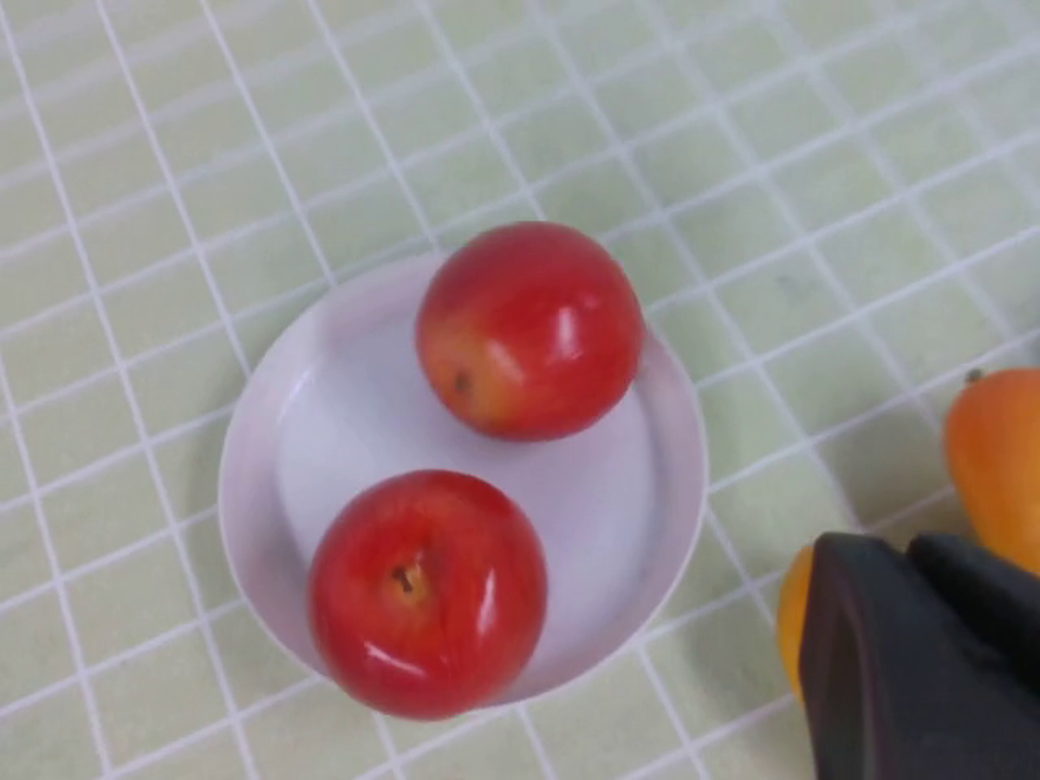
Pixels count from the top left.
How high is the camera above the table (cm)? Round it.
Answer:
37 cm
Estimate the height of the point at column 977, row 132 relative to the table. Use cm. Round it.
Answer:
0 cm
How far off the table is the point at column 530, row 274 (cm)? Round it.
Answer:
9 cm
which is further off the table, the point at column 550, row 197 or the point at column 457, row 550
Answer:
the point at column 457, row 550
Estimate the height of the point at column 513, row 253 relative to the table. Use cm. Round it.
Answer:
8 cm
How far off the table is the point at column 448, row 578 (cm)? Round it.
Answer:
7 cm
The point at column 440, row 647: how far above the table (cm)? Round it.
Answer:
7 cm
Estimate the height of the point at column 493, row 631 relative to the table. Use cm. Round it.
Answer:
6 cm
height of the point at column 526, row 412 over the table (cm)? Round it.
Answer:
7 cm
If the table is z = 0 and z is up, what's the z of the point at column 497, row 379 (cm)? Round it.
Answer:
7 cm
